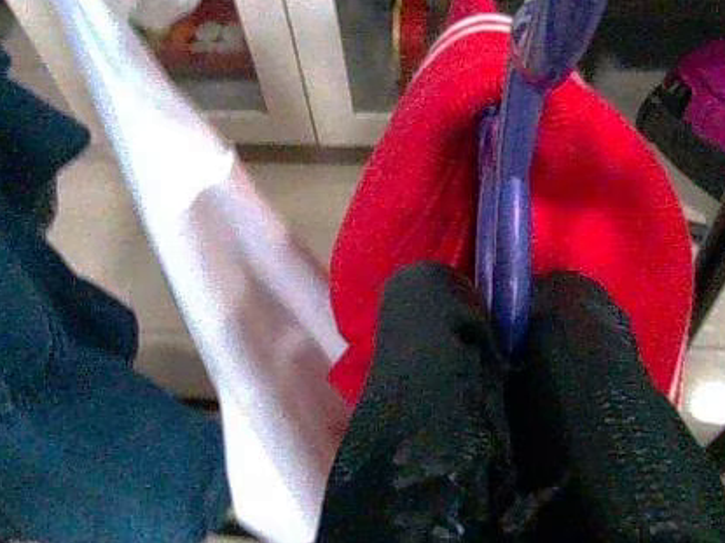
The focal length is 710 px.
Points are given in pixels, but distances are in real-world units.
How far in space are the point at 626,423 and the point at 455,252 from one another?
0.063 meters

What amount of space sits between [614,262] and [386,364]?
5.7 centimetres

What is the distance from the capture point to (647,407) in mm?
63

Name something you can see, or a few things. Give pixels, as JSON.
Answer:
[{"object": "hanger", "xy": [535, 44]}]

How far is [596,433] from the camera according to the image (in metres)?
0.062

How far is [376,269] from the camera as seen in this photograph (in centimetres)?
13.1

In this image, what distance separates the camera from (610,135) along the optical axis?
0.098m

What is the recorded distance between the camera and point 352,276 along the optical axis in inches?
5.38

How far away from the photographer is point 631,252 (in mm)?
109

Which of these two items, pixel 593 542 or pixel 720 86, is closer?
pixel 593 542

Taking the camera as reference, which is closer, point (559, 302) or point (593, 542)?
point (593, 542)

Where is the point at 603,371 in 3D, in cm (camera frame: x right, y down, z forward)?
(2.3, 1.0, 6.7)

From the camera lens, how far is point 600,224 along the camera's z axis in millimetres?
109

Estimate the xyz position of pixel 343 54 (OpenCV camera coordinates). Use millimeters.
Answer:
(-25, -290, 940)

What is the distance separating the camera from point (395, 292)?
0.082 m

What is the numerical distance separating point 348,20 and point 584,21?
36.20 inches
